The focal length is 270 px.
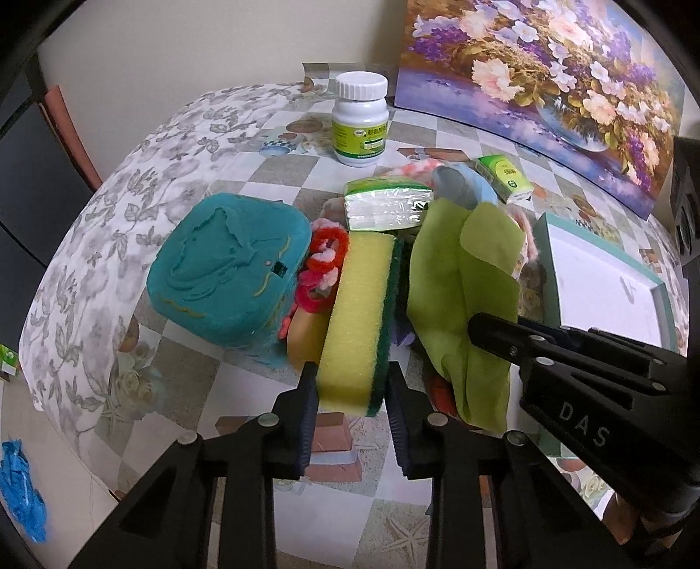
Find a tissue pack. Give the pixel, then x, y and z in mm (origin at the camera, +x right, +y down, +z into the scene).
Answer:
(384,204), at (18, -48, 127)

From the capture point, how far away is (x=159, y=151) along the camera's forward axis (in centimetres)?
32.4

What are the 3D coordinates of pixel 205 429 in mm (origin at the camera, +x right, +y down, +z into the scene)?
(-105, 94, 160)

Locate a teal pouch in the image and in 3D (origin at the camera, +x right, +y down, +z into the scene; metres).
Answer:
(228, 272), at (-0.055, -0.013, 0.114)

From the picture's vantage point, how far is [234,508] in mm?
42

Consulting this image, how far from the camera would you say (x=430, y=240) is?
129mm

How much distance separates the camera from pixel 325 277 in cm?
13.2

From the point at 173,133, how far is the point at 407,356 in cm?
54.0

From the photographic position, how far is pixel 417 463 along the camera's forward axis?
2.49 inches

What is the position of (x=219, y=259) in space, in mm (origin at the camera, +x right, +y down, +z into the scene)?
(-62, -20, 117)

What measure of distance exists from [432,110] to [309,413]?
1.468 ft

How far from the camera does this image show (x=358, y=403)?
0.352 ft

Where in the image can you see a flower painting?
(546, 79)

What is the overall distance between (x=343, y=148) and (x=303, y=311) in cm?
19.9

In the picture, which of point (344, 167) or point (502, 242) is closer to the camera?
point (502, 242)

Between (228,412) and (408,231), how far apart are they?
169 mm

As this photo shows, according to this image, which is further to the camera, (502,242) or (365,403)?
(502,242)

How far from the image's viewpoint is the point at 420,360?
0.185 metres

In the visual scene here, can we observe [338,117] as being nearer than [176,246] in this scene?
No

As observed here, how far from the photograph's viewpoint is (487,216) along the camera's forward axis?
0.145 meters

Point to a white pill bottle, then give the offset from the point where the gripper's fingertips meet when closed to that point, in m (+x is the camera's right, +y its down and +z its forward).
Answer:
(359, 118), offset (0.010, -0.210, 0.085)
